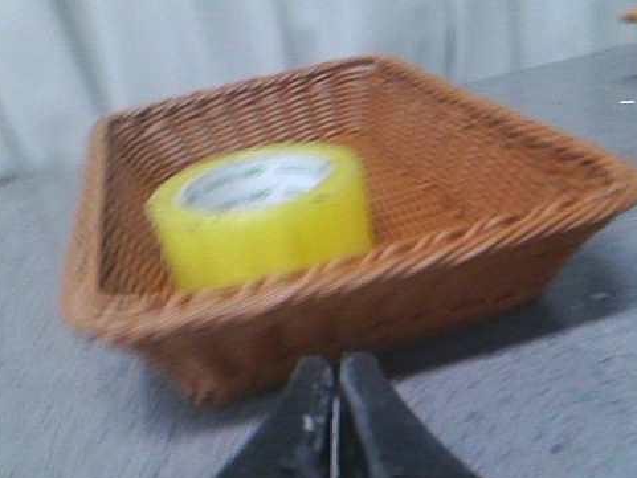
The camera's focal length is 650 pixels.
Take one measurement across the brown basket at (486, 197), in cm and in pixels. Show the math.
Real size ~ 24.1 cm
Edges: (63, 286), (590, 145)
Apparent size = sqrt((590 - 63)**2 + (286 - 145)**2) = 546 px
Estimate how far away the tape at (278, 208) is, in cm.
32.2
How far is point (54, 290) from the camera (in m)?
0.40
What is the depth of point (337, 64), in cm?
53.1
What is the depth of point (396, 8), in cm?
62.0
